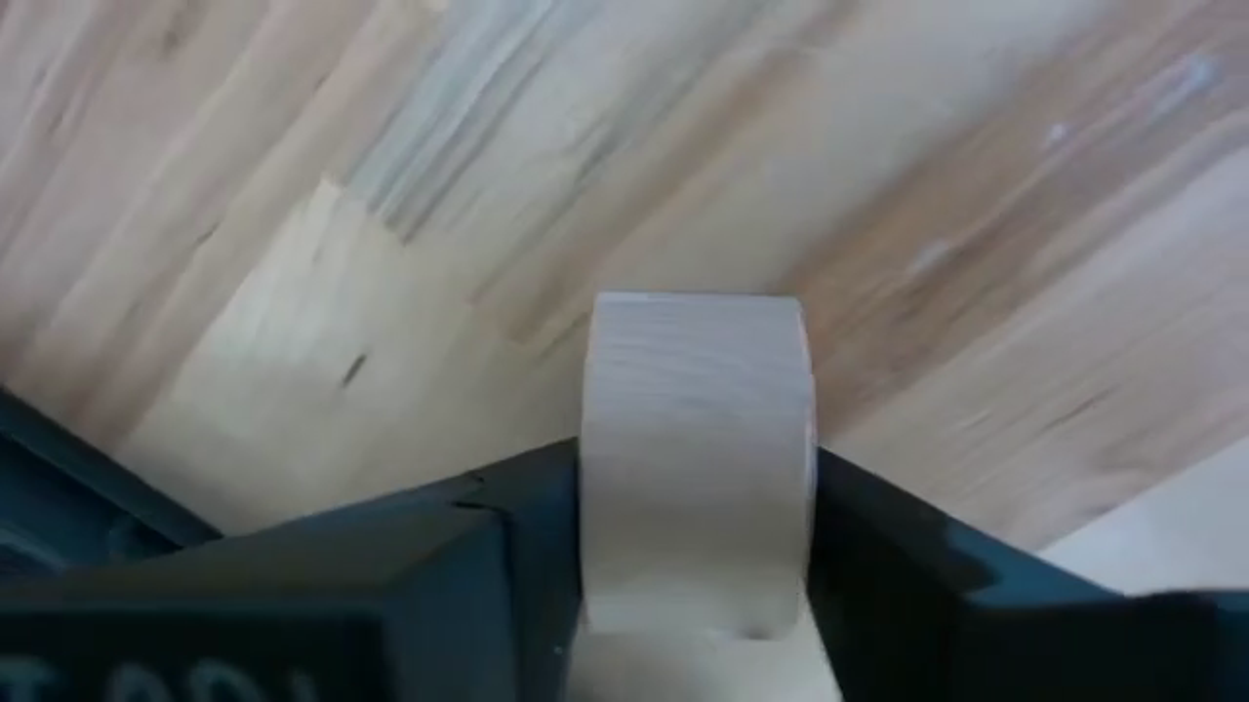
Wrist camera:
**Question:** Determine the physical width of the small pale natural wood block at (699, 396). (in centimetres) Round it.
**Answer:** It's about 3 centimeters across.

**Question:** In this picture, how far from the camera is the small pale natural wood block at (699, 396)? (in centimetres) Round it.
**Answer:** Approximately 9 centimeters.

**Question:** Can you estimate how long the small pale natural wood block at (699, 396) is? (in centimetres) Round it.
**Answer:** Maybe 5 centimeters.

